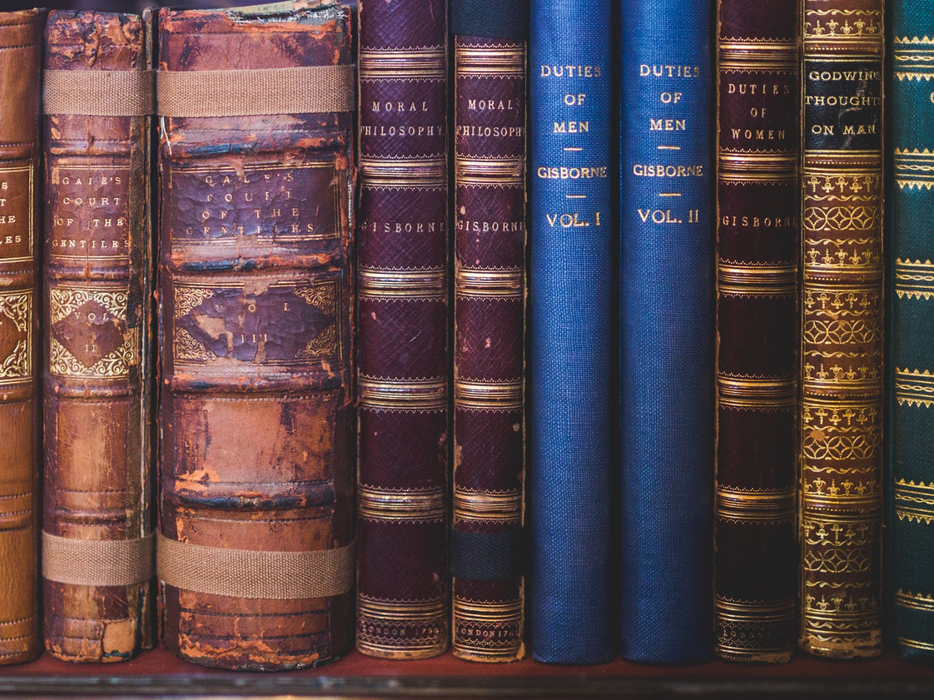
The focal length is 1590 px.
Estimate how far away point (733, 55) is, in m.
0.484
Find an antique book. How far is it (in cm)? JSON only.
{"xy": [667, 291], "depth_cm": 48.6}
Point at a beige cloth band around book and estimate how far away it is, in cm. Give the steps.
Location: (255, 91)
Opposite edges: (156, 94), (353, 87)
Apparent size = √((353 - 156)² + (94 - 87)²) = 197 px
Real size ≈ 6.0 cm
Distance = focal length × real size / apparent size = 1590 × 6.0 / 197 = 48.4 cm
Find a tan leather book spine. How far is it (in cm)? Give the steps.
Location: (255, 332)
Opposite edges: (255, 6), (255, 668)
Apparent size = 668 - 6 = 662 px
Real size ≈ 20.4 cm
Distance = focal length × real size / apparent size = 1590 × 20.4 / 662 = 49.0 cm
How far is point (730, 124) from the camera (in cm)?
48.6
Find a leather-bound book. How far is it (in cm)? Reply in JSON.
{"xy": [759, 294], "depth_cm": 48.7}
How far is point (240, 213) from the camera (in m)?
0.487
